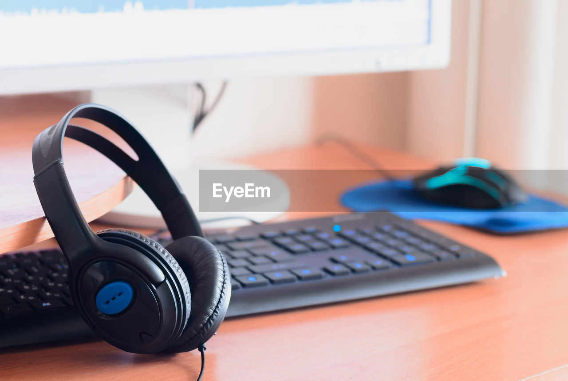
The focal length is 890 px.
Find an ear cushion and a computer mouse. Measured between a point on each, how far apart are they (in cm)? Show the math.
Ear cushion: at (202, 289), depth ~ 61.9 cm
Computer mouse: at (470, 184), depth ~ 102.3 cm
Gap across the image ~ 28.1 cm
Depth gap = 102.3 - 61.9 = 40.4 cm
Total distance = sqrt(gap across the image**2 + depth gap**2) = sqrt(28.1**2 + 40.4**2) = 49.2 cm
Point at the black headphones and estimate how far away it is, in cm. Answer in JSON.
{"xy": [131, 259], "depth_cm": 57.5}
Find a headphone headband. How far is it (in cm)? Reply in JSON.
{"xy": [134, 168], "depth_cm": 69.3}
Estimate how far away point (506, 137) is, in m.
1.22
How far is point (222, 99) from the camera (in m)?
1.31
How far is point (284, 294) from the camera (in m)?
0.72
